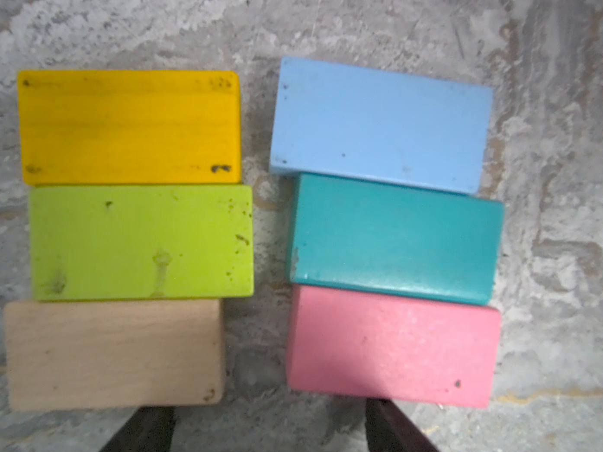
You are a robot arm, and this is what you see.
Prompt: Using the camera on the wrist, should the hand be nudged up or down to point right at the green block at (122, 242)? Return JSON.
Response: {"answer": "up"}

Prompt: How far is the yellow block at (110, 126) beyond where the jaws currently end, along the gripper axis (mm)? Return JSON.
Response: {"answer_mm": 22}

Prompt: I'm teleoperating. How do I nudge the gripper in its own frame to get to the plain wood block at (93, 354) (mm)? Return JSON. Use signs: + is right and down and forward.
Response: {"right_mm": -50, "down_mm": -25, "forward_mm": -2}

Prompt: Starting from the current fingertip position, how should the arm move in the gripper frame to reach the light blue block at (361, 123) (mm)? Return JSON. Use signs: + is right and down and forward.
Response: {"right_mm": 25, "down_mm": -80, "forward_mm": 24}

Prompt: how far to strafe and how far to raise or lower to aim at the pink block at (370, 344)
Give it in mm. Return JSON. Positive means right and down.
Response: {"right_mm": 29, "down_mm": -26}

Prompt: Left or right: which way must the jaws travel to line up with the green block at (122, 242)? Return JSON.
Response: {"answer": "left"}

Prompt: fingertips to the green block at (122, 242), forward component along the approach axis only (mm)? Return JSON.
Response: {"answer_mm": 10}

